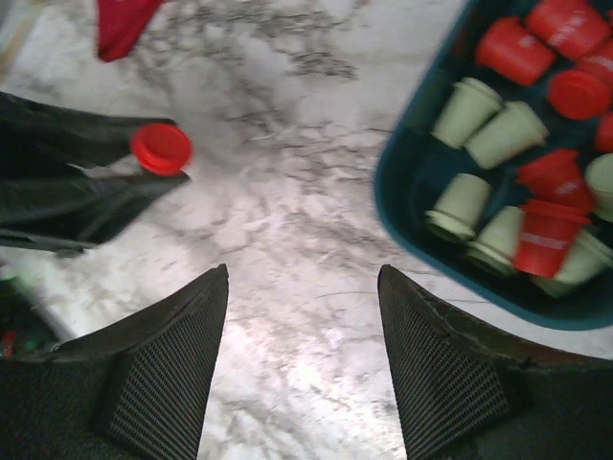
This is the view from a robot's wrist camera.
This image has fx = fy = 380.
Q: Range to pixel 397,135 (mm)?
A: It's roughly 240 mm from the lens.
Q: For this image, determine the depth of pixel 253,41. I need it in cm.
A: About 36.9 cm.
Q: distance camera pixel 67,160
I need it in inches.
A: The camera is 9.7 in from pixel 67,160.
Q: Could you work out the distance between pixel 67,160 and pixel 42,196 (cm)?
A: It comes to 5.8 cm.
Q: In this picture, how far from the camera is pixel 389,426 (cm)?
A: Roughly 29.1 cm.
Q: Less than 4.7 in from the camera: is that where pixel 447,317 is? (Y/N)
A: Y
